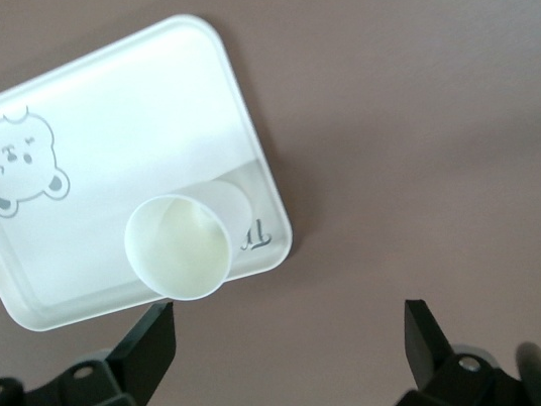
Prompt: Left or right: where is the seated cup at pixel <184, 244> relative to the jaws?
a. right
b. left
Response: b

Prompt: The seated cup at pixel <184, 244> — how far ahead of the fingertips along the approach axis?
a. 312 mm
b. 156 mm
c. 78 mm
Response: b

